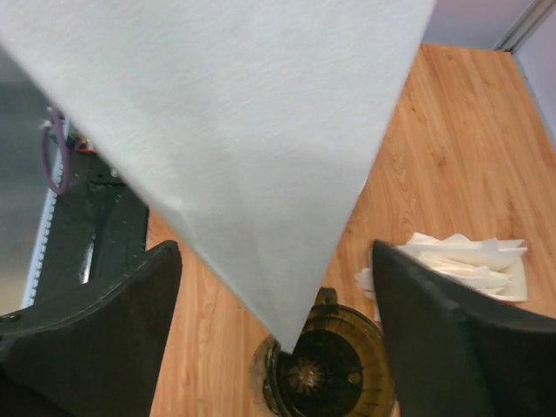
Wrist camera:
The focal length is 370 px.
Input: nearer the camera? pixel column 363, row 349 or pixel column 537, row 105
Output: pixel column 363, row 349
Input: What's the distance to pixel column 540, row 165 from the camera position? (in cm) Just the number.
Output: 66.4
Input: Report the depth value at pixel column 480, row 379. (in cm) Just the number.
Output: 6.7
Input: Pixel column 480, row 379 is how far from pixel column 462, row 204? (in cm) Just the number.
Output: 59.1
Input: Pixel column 462, row 204 or pixel column 507, row 24: which one is farther away from the camera?
Output: pixel column 507, row 24
